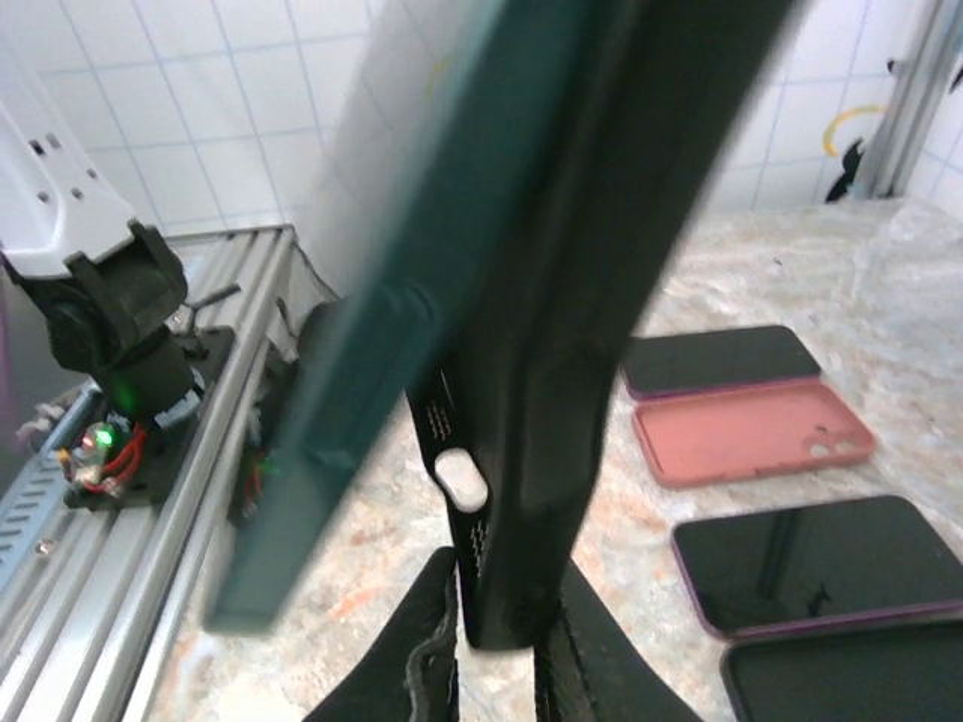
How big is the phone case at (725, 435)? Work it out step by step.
Actual span ~ 15.1 cm
Opposite edges: (642, 447), (857, 418)
Apparent span = sqrt((857 - 642)**2 + (447 - 418)**2) = 217 px
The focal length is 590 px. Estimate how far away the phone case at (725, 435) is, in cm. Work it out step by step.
Depth = focal length * actual span / apparent span = 590 * 15.1 / 217 = 41.1 cm
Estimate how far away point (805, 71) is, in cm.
64.4
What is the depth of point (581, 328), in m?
0.051
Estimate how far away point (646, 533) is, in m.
0.357
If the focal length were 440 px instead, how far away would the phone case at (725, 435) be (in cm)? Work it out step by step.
Depth = focal length * actual span / apparent span = 440 * 15.1 / 217 = 30.6 cm
